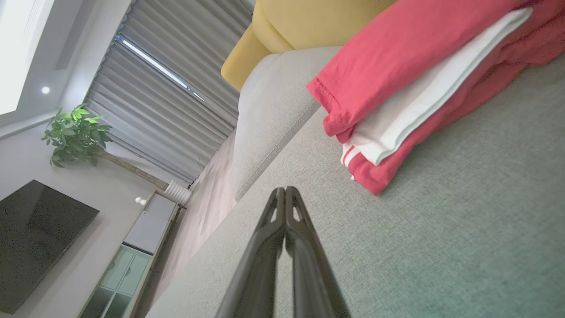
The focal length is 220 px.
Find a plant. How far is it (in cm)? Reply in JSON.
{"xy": [77, 135], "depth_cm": 258.5}
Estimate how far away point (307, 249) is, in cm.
6.9
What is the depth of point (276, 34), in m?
1.456
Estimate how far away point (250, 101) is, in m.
1.192
